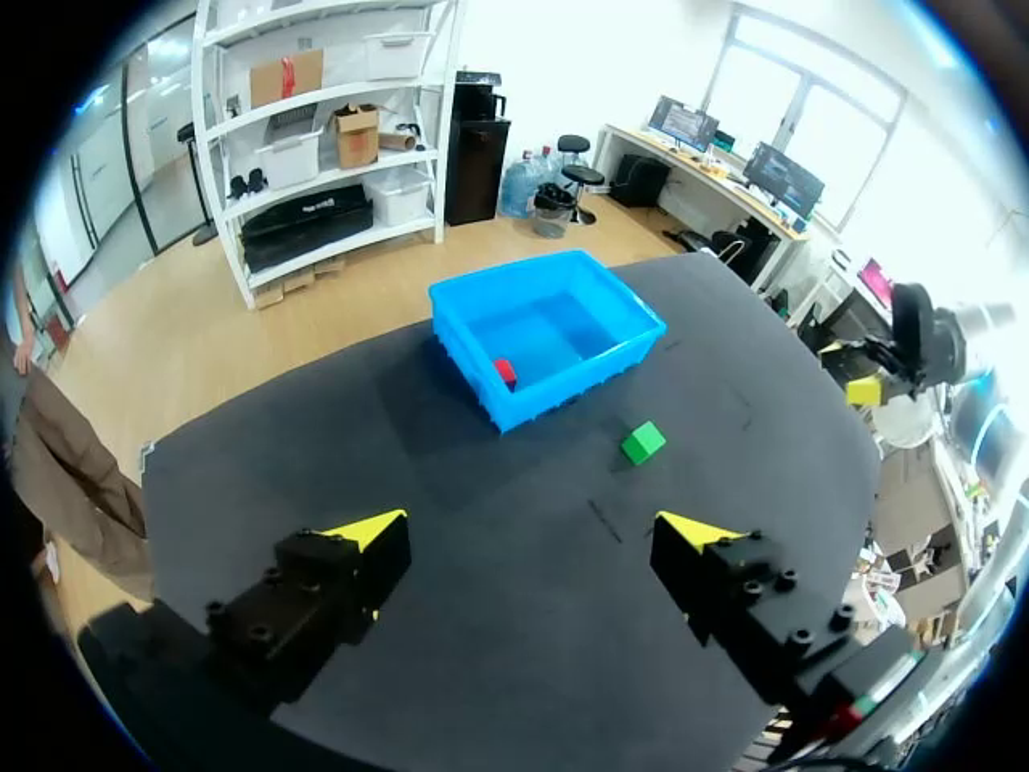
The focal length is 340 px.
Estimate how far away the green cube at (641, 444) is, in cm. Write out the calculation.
Physical size ≈ 4.2 cm
Opposite edges: (627, 456), (658, 430)
Size in pixels = sqrt((658 - 627)^2 + (456 - 430)^2) = 40 px
Distance = focal length * physical size / size in pixels = 340 * 4.2 / 40 = 35.7 cm
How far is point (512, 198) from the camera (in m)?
1.954
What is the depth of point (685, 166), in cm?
176.5
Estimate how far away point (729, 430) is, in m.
0.394
